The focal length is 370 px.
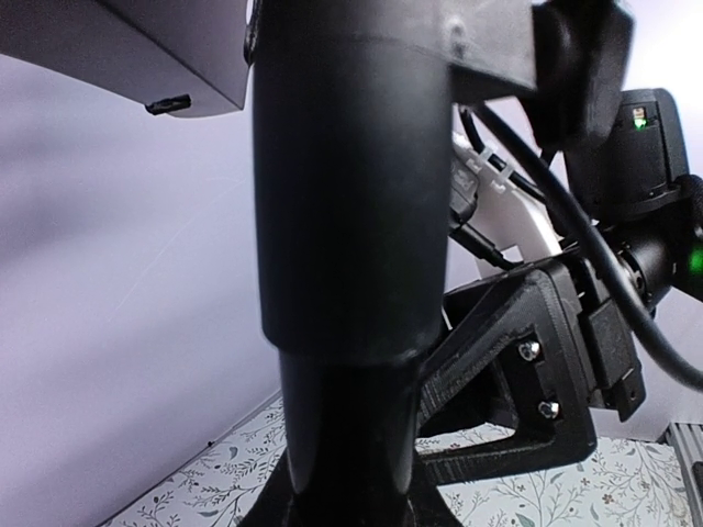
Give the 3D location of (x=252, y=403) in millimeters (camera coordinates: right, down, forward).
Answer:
(-167, 251, 602)

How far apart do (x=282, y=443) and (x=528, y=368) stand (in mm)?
504

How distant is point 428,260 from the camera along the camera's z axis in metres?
0.044

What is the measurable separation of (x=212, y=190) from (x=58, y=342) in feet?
0.901

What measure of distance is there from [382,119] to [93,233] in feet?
1.303

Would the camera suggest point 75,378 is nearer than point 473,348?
No

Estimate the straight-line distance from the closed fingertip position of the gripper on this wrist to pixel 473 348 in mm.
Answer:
45

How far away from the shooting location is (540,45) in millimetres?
45

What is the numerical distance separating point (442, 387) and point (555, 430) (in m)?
0.042

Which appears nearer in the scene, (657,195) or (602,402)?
(602,402)

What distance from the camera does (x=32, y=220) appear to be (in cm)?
26.5

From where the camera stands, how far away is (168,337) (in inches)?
17.11

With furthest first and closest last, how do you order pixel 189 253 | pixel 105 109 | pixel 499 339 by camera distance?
pixel 189 253
pixel 105 109
pixel 499 339

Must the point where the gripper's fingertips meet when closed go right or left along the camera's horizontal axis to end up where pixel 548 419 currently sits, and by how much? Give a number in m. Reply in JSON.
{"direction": "right", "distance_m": 0.064}

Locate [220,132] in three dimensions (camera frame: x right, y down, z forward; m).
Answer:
(-0.173, -0.170, 0.467)

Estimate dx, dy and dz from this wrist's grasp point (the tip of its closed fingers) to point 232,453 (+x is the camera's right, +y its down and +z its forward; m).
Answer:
(-0.170, 0.235, 0.388)

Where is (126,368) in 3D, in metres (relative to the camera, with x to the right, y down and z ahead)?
(-0.263, 0.131, 0.380)

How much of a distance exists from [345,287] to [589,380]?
108mm

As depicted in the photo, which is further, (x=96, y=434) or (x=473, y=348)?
(x=96, y=434)

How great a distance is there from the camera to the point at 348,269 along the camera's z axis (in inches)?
1.63

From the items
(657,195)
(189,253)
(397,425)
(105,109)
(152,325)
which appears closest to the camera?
(397,425)

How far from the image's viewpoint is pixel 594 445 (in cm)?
9.5

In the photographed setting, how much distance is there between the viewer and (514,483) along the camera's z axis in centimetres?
41.9

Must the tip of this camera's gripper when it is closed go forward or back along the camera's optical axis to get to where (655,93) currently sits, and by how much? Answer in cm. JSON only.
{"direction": "forward", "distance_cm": 3.3}

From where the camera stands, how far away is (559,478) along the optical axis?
413 mm

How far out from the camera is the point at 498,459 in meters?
0.098

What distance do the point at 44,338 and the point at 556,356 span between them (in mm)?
415
